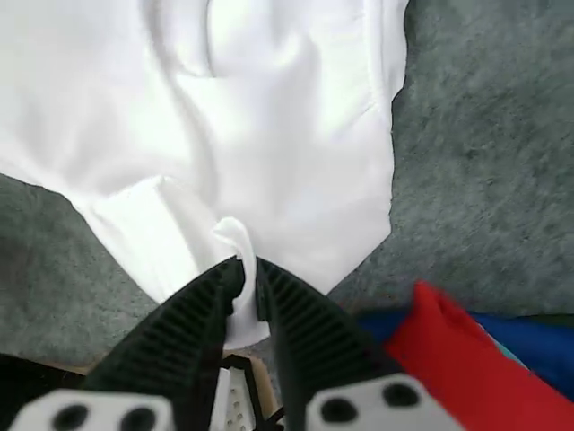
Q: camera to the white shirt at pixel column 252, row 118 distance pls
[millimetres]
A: about 198 mm
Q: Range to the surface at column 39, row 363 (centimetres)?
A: about 27.7 cm
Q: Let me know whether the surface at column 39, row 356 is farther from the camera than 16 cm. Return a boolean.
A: true
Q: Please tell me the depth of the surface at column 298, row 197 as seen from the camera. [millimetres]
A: about 197 mm
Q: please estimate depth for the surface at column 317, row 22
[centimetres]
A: about 19.1 cm
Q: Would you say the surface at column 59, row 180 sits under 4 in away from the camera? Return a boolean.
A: false
